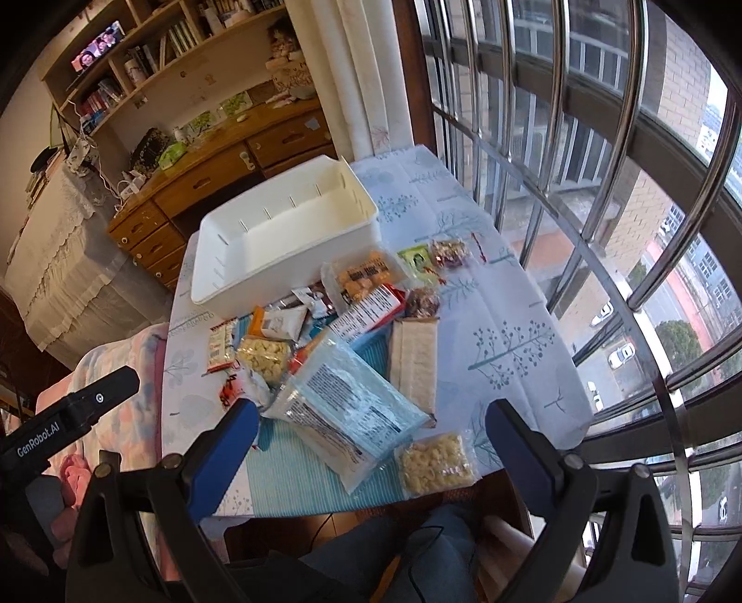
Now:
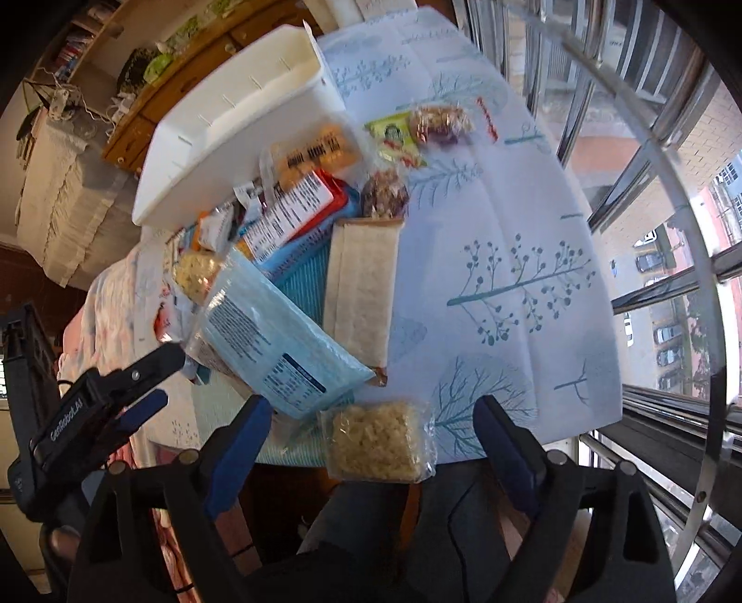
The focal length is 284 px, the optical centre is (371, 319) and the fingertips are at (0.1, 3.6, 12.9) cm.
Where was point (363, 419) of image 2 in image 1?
[427, 449]
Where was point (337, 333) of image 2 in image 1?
[402, 393]
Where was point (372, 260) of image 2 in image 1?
[421, 344]
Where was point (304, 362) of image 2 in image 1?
[385, 411]
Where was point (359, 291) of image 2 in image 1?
[415, 364]
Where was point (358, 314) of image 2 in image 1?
[415, 379]
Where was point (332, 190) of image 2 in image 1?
[398, 298]
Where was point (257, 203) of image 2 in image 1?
[322, 304]
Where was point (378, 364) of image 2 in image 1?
[431, 411]
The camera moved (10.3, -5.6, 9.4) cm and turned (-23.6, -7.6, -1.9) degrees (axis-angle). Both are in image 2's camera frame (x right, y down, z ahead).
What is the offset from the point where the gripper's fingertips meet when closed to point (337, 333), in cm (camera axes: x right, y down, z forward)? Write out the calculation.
Same point in image 1: (402, 393)
Lens distortion: small
With the camera's turn undone = (402, 393) rotated by (23.6, 7.6, 1.9) degrees = (440, 276)
Shift in x = 440 - 337 = 103 px
Pixels from centre = 440 - 371 = 69 px
Depth = (focal length * move right - pixels from centre * move ahead) / shift = (284 * 10.3 - 69 * 9.4) / 103 = (2925.2 - 648.6) / 103 = 2276.6 / 103 = 22.1 cm
Right of the camera = (x - centre x) * depth / focal length = (337 - 371) * 22.1 / 284 = -2.6 cm
Down from the camera = (y - centre y) * depth / focal length = (333 - 319) * 22.1 / 284 = 1.1 cm
Offset = (right, down, depth) - fingertips = (-2.6, 1.1, 22.1) - (0.1, 3.6, 12.9) = (-2.7, -2.5, 9.2) cm
If I closed now, would that point be between the fingertips? no
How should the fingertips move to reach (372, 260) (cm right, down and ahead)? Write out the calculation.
Same point in image 1: (421, 344)
Lens distortion: small
With the camera's turn undone = (421, 344) rotated by (23.6, 7.6, 1.9) degrees = (466, 225)
Shift in x = 466 - 372 = 94 px
Pixels from centre = 466 - 371 = 95 px
Depth = (focal length * move right - pixels from centre * move ahead) / shift = (284 * 10.3 - 95 * 9.4) / 94 = (2925.2 - 893) / 94 = 2032.2 / 94 = 21.6 cm
Right of the camera = (x - centre x) * depth / focal length = (372 - 371) * 21.6 / 284 = 0.1 cm
Down from the camera = (y - centre y) * depth / focal length = (260 - 319) * 21.6 / 284 = -4.5 cm
Offset = (right, down, depth) - fingertips = (0.1, -4.5, 21.6) - (0.1, 3.6, 12.9) = (0.0, -8.1, 8.7) cm
If I closed now, would that point be between the fingertips? no
